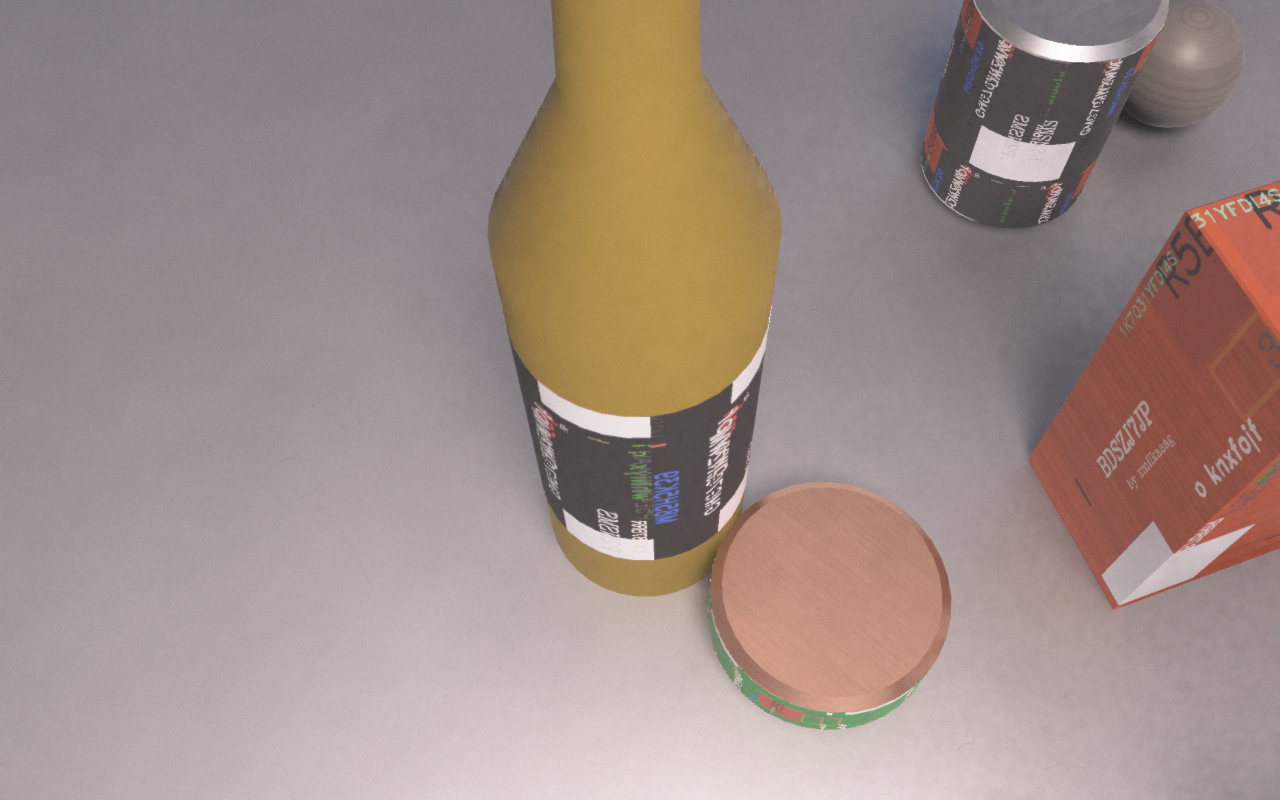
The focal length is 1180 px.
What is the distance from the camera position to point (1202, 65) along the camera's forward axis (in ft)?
1.666

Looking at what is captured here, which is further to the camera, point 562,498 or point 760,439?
point 760,439

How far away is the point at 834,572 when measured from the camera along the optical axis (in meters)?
0.418

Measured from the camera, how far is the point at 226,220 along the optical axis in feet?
1.770

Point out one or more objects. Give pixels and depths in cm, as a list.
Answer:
- can (827, 605): 41.2 cm

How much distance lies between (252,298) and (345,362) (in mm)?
56

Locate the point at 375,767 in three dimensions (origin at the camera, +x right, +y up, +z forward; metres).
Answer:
(-0.095, -0.132, 0.423)

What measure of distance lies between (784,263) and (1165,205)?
0.576 ft

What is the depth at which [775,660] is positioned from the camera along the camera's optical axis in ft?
1.323

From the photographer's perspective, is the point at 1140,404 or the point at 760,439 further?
the point at 760,439

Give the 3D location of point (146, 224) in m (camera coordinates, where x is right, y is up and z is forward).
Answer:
(-0.225, 0.080, 0.539)

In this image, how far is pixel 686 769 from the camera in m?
0.421

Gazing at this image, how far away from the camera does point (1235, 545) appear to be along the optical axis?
1.369 ft

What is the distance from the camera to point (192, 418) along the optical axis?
19.35 inches

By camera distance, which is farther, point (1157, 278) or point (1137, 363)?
point (1137, 363)

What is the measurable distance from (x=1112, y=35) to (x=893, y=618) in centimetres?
22.8

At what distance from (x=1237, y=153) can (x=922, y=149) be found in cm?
14.7

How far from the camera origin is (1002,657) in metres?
0.437
